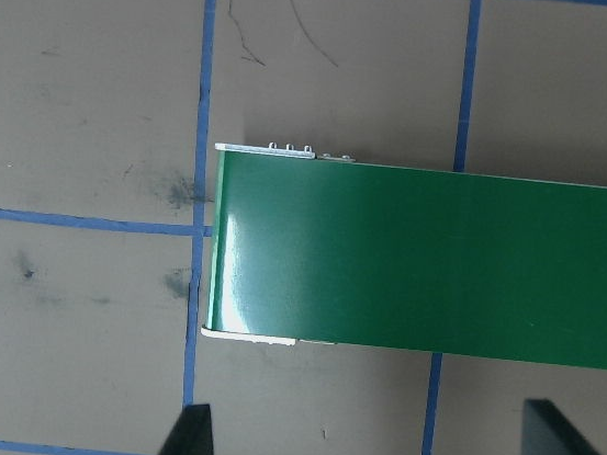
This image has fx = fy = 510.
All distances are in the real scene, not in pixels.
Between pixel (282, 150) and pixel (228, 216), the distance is 7.0 centimeters.
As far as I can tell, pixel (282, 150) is 41.0 centimeters from the camera.
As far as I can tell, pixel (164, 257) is 49.7 centimeters from the camera.
